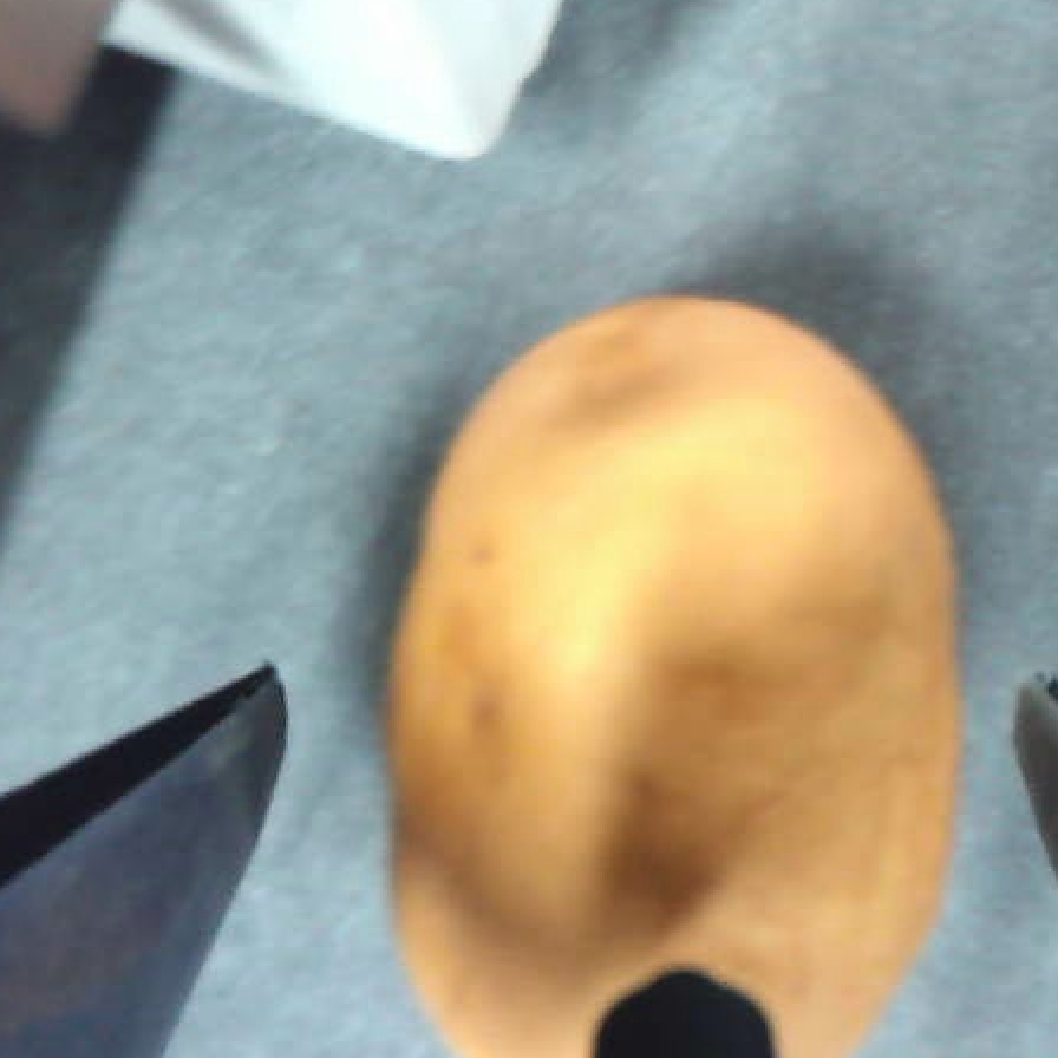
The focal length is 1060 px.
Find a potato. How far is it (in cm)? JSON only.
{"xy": [676, 735], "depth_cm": 8.7}
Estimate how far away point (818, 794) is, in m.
0.088
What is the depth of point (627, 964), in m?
0.088
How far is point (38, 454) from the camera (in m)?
0.146
